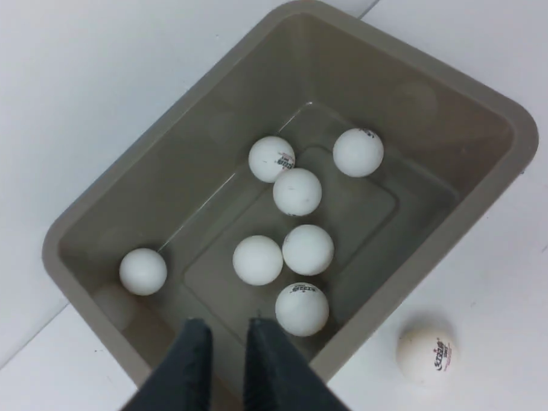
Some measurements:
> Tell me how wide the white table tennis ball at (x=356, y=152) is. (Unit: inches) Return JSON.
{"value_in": 1.5}
